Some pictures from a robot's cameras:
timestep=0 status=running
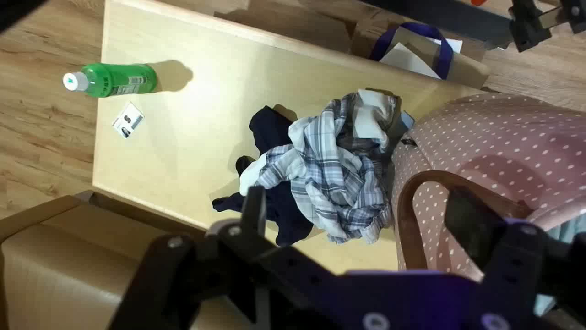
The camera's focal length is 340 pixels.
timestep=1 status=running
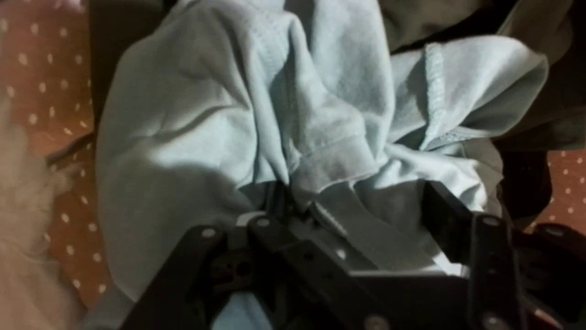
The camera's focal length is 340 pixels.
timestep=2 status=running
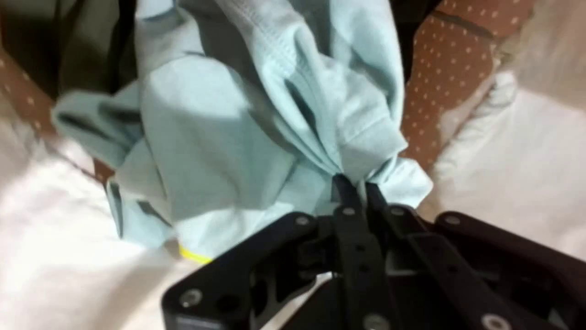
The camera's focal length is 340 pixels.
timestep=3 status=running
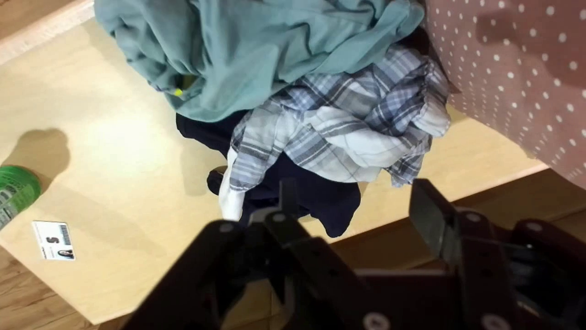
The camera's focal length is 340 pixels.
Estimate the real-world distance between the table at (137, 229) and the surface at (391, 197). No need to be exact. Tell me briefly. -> Around 43 centimeters.
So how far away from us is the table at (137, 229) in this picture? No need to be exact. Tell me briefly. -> Looks like 57 centimeters.
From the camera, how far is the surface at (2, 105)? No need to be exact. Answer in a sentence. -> It's roughly 46 centimeters from the lens.
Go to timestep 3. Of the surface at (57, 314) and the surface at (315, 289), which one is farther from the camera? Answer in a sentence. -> The surface at (57, 314) is more distant.
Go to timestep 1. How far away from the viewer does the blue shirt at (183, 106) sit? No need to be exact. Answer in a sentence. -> It's 14 centimeters away.
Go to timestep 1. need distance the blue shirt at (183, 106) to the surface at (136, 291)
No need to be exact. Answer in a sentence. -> I'd say 8 centimeters.
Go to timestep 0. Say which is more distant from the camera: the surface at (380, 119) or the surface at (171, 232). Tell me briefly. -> The surface at (171, 232), by depth.
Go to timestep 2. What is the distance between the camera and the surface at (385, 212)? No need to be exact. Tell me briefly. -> Looks like 13 centimeters.
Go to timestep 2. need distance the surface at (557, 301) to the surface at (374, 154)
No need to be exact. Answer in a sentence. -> That's roughly 9 centimeters.
